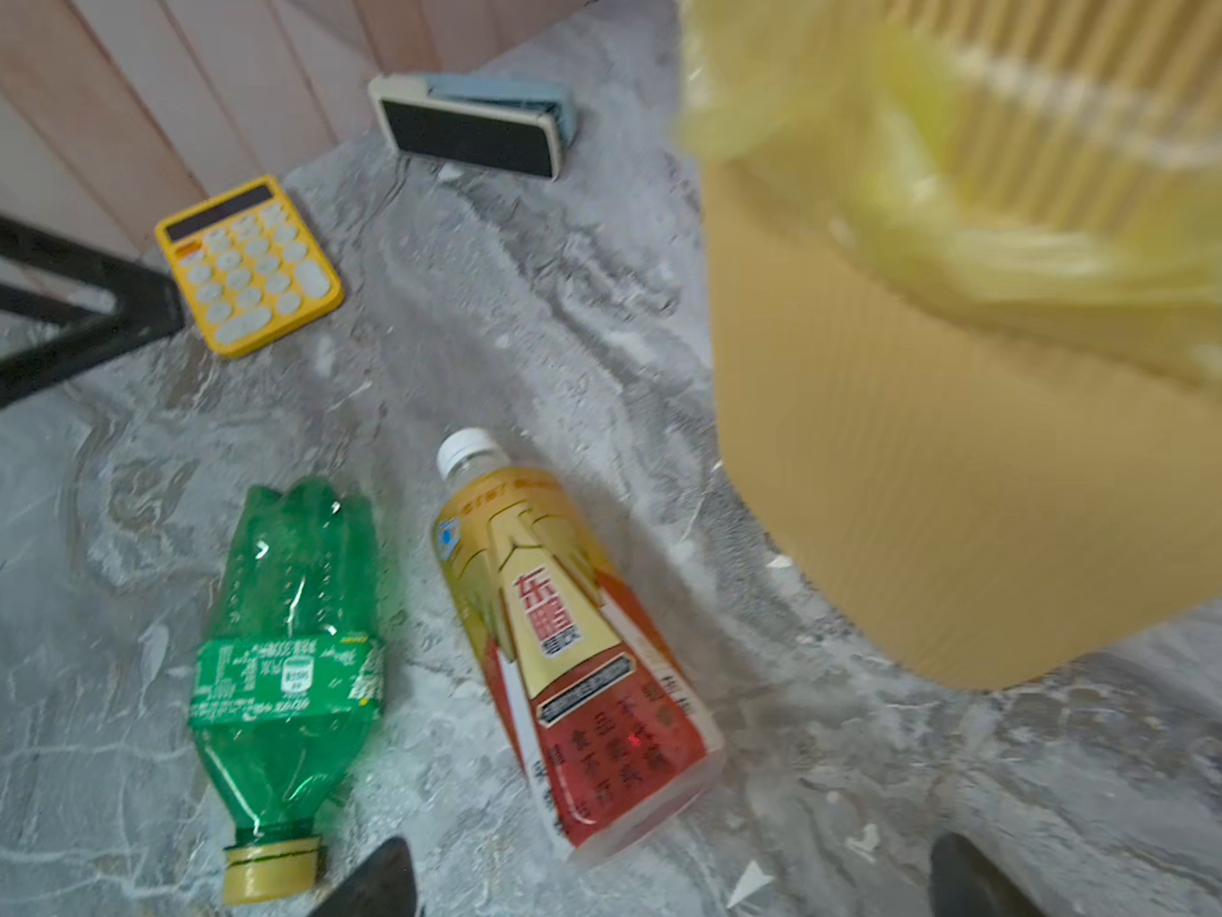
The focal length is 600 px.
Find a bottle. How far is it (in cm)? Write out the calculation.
Pixel: (614, 736)
Endpoints: (481, 667), (634, 598)
Span in pixels = √((634 − 481)² + (667 − 598)²) = 168 px
Physical span ≈ 6.0 cm
Distance = focal length × physical span ÷ span in pixels = 600 × 6.0 ÷ 168 = 21.4 cm
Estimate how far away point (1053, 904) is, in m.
0.226
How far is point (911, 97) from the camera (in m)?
0.093
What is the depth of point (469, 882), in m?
0.239
